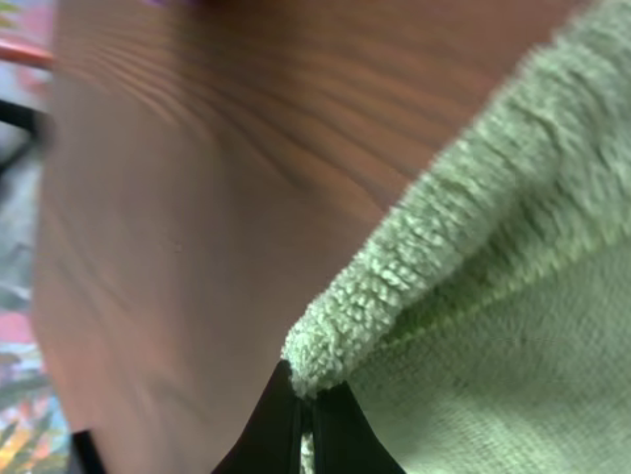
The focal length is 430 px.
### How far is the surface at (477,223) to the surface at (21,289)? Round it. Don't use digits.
forty-four inches

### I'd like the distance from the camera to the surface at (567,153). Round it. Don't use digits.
five inches

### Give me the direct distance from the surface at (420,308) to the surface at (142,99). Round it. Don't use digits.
thirteen inches

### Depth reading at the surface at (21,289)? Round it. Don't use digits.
thirty-nine inches

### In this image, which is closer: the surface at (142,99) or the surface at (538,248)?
the surface at (538,248)

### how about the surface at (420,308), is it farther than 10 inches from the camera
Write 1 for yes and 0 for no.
0

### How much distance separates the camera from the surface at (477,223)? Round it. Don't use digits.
six inches

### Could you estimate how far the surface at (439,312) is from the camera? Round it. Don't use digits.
six inches

